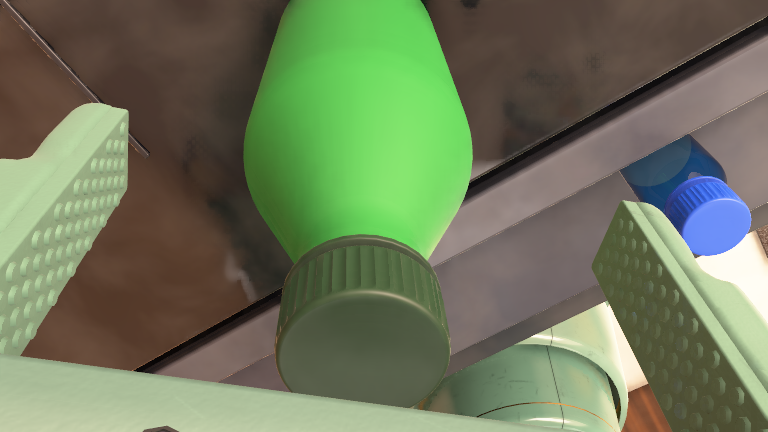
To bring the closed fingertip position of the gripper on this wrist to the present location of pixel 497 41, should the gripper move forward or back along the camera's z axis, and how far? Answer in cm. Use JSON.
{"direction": "forward", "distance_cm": 11.5}

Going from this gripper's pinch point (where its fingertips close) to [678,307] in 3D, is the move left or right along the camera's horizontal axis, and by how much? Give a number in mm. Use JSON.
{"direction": "right", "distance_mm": 57}

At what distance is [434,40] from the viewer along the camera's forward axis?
0.709 ft

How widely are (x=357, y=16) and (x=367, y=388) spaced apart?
4.53 inches

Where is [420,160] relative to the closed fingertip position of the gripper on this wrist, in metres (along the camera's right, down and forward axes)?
(0.010, -0.008, 0.000)

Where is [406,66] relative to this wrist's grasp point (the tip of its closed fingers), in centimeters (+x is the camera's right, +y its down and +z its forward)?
(0.7, -3.3, 1.5)

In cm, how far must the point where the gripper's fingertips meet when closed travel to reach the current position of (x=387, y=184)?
0.9

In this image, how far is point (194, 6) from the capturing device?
0.258 meters

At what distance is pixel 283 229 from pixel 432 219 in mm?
34

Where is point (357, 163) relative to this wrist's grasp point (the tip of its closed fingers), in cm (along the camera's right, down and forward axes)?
(-0.4, -0.6, -0.7)

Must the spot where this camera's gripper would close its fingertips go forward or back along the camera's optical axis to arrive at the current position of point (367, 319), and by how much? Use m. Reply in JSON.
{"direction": "back", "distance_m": 0.038}

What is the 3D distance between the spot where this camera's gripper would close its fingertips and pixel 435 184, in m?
0.014

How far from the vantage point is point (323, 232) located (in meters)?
0.136

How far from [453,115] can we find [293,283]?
0.230 ft

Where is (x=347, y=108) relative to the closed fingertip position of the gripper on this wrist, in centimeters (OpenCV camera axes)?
(-0.7, -2.0, 0.3)

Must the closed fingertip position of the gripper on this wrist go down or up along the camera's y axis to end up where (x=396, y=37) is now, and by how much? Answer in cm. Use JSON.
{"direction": "up", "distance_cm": 4.4}

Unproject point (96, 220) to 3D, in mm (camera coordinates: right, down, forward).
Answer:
(-56, 1, 129)

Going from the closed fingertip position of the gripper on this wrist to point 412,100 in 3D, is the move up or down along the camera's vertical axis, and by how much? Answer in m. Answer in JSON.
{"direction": "up", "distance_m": 0.023}

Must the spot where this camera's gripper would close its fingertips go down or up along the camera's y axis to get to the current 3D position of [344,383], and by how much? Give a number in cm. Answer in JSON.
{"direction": "down", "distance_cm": 3.6}

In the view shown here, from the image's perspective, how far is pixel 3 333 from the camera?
0.094 metres
